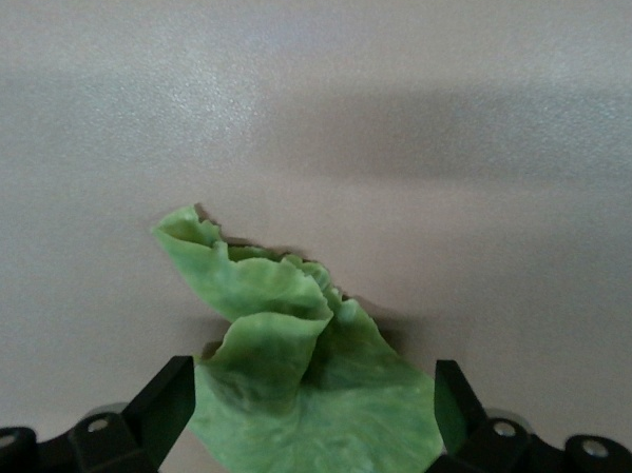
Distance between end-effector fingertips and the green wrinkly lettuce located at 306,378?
The separation between the fingertips and the green wrinkly lettuce located at 306,378 measures 0.8 centimetres.
